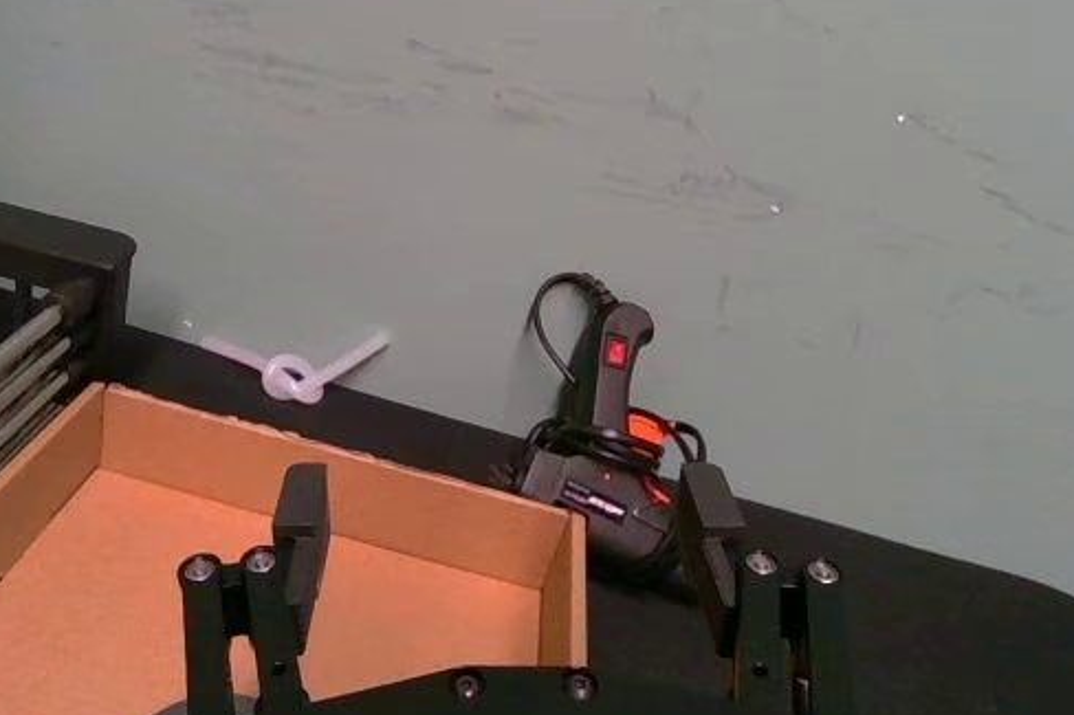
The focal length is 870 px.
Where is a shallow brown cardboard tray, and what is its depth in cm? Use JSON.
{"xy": [25, 625], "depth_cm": 27.8}
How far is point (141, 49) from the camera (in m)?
0.403
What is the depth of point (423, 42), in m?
0.379
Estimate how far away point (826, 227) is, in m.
0.380
